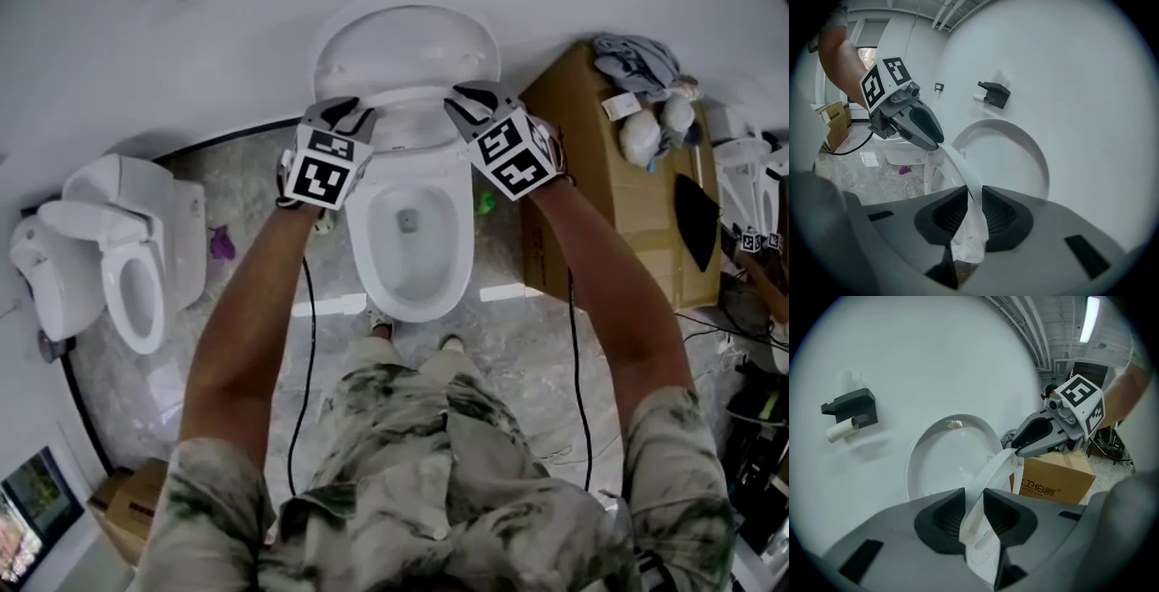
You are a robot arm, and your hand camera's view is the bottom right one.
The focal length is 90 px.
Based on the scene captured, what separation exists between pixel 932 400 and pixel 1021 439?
0.392 metres

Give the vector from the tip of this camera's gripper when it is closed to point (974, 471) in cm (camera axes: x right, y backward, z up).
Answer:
(-1.0, -19.0, -4.2)

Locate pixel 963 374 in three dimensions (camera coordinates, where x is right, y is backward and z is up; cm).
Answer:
(-6.3, -42.9, 41.0)

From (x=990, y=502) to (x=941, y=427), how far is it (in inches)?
7.52

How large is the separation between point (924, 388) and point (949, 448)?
0.310 m

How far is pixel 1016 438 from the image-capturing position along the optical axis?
0.188 m

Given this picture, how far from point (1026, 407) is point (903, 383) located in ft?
5.303

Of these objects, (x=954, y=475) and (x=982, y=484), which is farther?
(x=954, y=475)

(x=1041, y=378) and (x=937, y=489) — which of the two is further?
(x=1041, y=378)

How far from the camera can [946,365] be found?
0.347 m

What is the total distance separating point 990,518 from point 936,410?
431 mm

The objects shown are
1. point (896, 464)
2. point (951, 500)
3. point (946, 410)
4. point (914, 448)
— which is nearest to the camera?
point (951, 500)

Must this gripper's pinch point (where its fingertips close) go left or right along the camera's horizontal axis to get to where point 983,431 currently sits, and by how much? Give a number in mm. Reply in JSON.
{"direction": "right", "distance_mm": 29}

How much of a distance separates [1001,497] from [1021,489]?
0.843m

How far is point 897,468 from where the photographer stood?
29.6 cm

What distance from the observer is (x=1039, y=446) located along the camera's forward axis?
0.480ft

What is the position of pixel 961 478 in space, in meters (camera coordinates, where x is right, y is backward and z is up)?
(-0.040, -0.266, -0.108)

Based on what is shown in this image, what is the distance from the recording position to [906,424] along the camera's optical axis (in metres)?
0.301

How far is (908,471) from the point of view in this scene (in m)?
0.141

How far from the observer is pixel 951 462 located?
242 millimetres

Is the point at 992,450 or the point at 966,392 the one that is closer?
the point at 992,450

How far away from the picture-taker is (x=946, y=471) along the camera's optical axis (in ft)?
0.757

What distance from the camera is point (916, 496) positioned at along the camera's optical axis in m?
0.156

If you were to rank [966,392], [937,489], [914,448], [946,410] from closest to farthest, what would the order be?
1. [914,448]
2. [937,489]
3. [946,410]
4. [966,392]

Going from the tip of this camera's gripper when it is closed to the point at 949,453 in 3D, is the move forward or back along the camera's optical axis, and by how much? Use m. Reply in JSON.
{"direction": "forward", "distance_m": 0.128}

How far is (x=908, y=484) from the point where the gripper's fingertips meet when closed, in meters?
0.142

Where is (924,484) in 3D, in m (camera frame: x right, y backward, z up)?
(-0.121, -0.186, -0.099)
